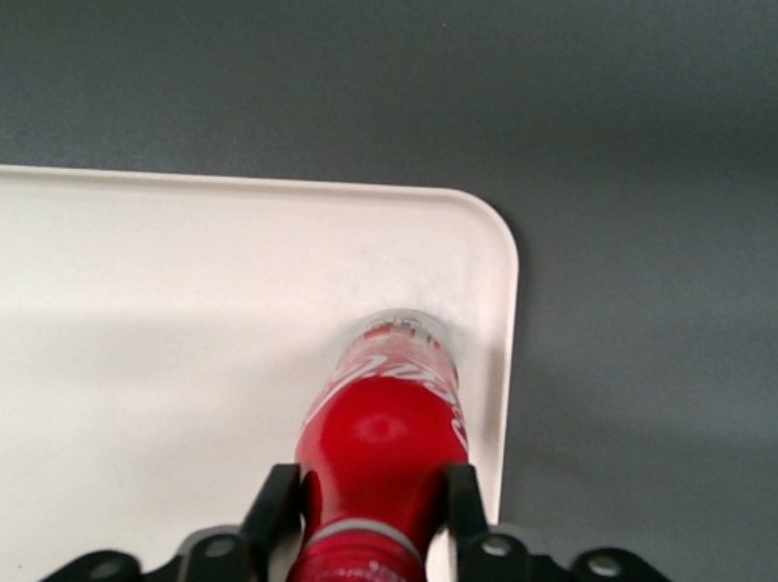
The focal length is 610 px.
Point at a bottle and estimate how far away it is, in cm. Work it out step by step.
Pixel: (384, 429)
Edge pixels: (303, 484), (442, 500)
Size in pixels = sqrt((442 - 303)**2 + (500 - 484)**2) = 140 px
Physical size ~ 3.0 cm
Distance = focal length * physical size / size in pixels = 610 * 3.0 / 140 = 13.1 cm
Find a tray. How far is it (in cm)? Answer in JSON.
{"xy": [117, 343], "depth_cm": 28.8}
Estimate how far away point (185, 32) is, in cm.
27.9
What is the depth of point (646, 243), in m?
0.273
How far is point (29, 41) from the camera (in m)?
0.284
